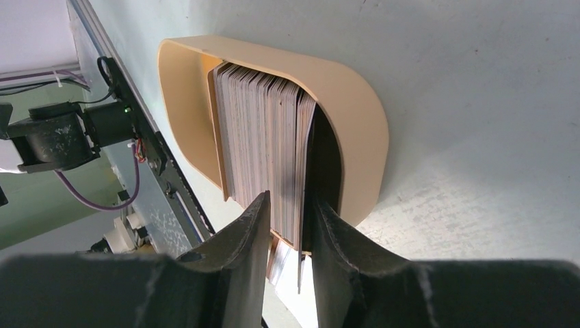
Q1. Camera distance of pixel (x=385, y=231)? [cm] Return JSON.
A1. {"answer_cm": 17.4}

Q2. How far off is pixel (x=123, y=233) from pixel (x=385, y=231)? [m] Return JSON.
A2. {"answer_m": 1.119}

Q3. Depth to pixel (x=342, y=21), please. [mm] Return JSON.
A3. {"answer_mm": 146}

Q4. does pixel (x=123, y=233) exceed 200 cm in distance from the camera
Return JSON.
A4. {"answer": false}

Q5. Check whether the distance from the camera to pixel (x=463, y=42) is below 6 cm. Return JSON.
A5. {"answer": false}

